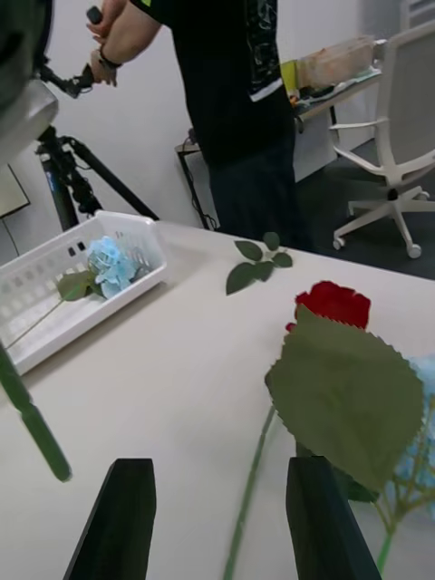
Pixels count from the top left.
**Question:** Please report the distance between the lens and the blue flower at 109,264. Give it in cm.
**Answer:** approximately 64.2 centimeters

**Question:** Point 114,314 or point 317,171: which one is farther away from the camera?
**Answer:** point 317,171

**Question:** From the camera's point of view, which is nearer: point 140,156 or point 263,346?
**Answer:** point 263,346

